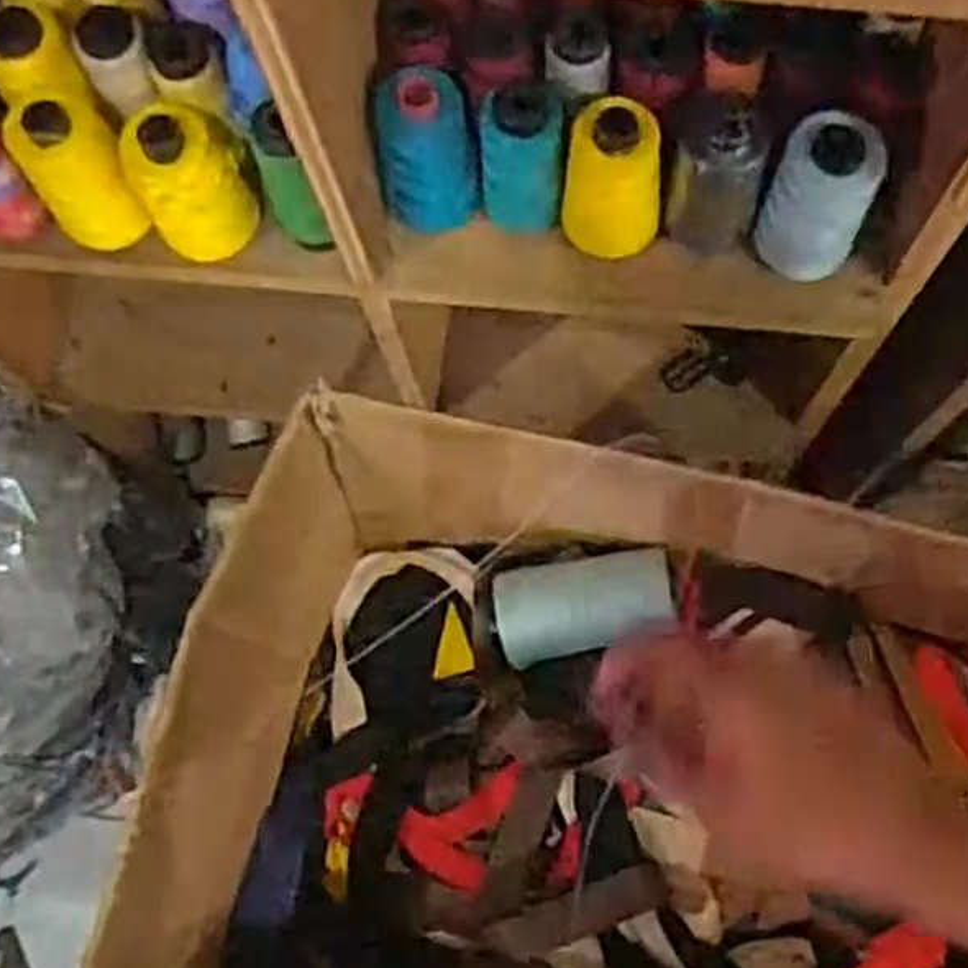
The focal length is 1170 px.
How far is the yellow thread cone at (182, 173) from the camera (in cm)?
68.7
